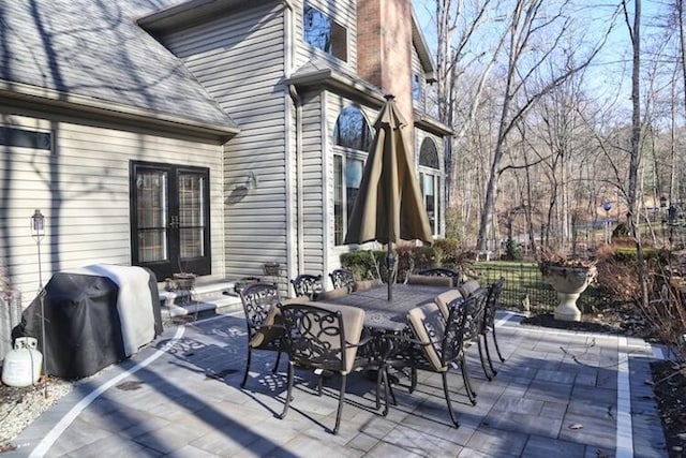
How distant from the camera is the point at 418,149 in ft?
42.0

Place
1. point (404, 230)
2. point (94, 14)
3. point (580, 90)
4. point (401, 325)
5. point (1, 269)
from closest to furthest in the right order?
point (401, 325) → point (404, 230) → point (1, 269) → point (94, 14) → point (580, 90)

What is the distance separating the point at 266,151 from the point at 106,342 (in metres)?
5.01

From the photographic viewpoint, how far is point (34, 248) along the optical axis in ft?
21.3

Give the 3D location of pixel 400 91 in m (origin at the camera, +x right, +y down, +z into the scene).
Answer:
(1.43, -3.42, 11.60)

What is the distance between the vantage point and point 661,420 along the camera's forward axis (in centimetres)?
345

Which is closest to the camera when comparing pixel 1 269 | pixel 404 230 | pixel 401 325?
pixel 401 325

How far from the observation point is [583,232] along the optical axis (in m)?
26.8

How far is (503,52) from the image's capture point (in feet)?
68.2

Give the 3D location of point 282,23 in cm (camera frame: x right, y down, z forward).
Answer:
(-112, -380, 861)

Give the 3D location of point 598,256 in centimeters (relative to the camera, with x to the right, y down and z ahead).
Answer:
(473, 52, 862)

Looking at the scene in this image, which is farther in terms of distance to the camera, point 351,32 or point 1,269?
point 351,32

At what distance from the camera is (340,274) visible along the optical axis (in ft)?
18.4

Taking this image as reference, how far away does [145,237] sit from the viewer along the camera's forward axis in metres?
7.99

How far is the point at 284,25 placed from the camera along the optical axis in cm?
858

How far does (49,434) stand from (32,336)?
61.4 inches

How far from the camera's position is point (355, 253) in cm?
902

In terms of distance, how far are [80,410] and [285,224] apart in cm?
531

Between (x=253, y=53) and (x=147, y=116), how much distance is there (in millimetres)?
2651

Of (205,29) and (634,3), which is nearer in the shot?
(634,3)

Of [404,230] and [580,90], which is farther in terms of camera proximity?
[580,90]

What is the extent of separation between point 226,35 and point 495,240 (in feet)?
51.3

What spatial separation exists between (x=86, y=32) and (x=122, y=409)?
24.4 feet
